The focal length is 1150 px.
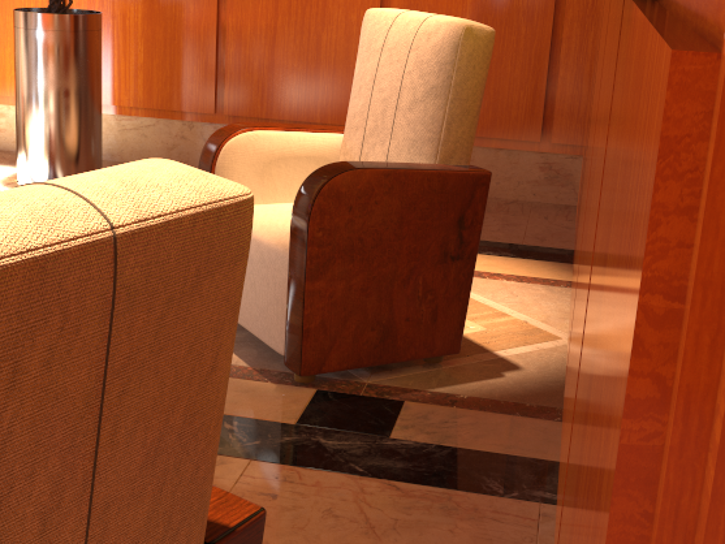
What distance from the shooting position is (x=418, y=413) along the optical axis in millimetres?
2972

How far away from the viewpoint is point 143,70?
572 cm

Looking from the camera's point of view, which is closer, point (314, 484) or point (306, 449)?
point (314, 484)

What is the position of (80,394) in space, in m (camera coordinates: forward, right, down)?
(0.88, -0.22, 0.09)

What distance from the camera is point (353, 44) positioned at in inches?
216

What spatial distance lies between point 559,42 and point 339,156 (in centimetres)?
207

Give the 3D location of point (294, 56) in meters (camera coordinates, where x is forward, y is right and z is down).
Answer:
(5.56, -0.33, -1.04)

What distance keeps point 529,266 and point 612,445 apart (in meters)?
3.87

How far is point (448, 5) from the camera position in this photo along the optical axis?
5.36m

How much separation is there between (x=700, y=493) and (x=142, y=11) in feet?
17.9

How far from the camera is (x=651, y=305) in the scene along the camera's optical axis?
0.52 meters

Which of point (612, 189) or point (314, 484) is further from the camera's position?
point (314, 484)

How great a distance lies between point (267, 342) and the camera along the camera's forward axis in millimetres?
3217

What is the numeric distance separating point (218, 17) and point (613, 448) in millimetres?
5263

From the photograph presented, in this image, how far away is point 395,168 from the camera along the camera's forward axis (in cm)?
303

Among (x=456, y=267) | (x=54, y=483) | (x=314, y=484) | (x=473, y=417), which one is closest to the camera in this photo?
(x=54, y=483)

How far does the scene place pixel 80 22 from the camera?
5.02 metres

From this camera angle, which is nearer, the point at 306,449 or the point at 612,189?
the point at 612,189

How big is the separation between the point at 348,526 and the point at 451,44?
141cm

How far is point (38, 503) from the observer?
88 centimetres

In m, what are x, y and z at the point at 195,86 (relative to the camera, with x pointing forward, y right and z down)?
(5.69, -0.83, -0.92)

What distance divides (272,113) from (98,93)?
88 cm

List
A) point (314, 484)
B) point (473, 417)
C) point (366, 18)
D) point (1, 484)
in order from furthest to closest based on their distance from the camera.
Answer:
point (366, 18) → point (473, 417) → point (314, 484) → point (1, 484)
